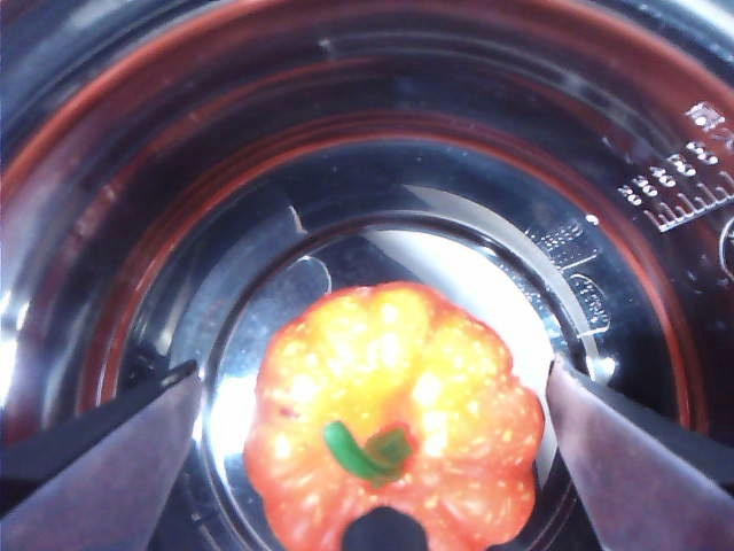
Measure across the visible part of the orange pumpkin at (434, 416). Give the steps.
Actual span ≈ 6.4 cm
Edges: (256, 416), (541, 416)
Span in pixels = 541 - 256 = 285 px
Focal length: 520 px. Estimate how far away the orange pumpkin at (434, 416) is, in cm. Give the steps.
Depth = focal length · actual span / span in pixels = 520 · 6.4 / 285 = 11.7 cm
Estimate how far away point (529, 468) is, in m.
0.12
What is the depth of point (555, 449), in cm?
16.9
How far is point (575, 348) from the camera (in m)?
0.18
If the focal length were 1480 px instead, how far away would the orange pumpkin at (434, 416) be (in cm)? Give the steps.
Depth = focal length · actual span / span in pixels = 1480 · 6.4 / 285 = 33.2 cm
